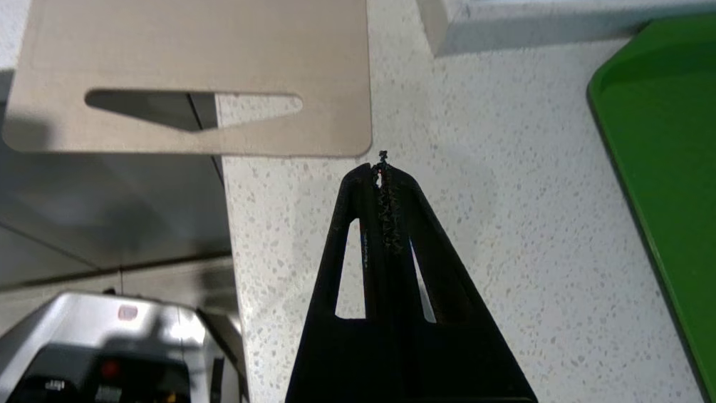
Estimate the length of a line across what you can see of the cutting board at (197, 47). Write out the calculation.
Actual span ≈ 24.8 cm
Opposite edges: (21, 47), (367, 47)
Span in pixels = 367 - 21 = 346 px
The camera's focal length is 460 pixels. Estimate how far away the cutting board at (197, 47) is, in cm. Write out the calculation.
Distance = focal length · actual span / span in pixels = 460 · 24.8 / 346 = 33.0 cm
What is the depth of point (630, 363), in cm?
28.5
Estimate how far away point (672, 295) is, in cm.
29.3
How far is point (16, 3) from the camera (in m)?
0.334
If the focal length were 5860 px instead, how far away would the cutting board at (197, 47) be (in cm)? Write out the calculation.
Distance = focal length · actual span / span in pixels = 5860 · 24.8 / 346 = 420.0 cm
